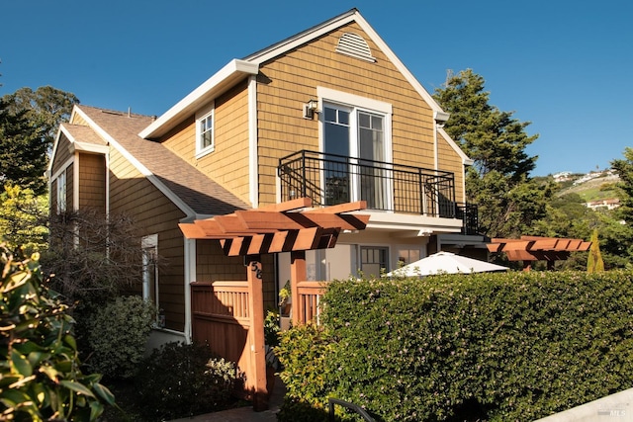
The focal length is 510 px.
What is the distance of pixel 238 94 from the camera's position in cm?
1124

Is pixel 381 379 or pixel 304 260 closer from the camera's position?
pixel 381 379

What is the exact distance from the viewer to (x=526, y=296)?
6844mm

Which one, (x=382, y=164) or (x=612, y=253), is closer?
(x=382, y=164)

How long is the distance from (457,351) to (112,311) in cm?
648

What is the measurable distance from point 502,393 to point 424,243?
764 centimetres

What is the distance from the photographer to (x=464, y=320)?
612cm

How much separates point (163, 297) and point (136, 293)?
58.6 inches

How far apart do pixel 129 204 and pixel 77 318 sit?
11.4 ft

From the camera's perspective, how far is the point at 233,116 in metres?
11.4

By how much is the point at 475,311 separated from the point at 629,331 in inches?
149

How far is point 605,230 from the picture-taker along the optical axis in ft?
71.2

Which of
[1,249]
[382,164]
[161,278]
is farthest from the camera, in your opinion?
[382,164]

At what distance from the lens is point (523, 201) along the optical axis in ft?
89.5

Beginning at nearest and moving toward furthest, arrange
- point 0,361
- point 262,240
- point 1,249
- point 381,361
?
point 0,361
point 1,249
point 381,361
point 262,240

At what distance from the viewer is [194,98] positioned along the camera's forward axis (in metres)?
12.0

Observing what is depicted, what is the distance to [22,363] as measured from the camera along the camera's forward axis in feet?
6.20

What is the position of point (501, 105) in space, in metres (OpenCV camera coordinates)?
(10.35, -5.91, 28.75)

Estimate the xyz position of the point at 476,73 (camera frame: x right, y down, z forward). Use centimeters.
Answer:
(923, -794, 2975)

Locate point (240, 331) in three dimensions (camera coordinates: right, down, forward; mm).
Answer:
(-1147, 1829, 7805)

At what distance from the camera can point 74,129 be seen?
15070 mm

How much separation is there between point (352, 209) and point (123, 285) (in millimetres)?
6213

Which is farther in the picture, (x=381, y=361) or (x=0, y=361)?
(x=381, y=361)
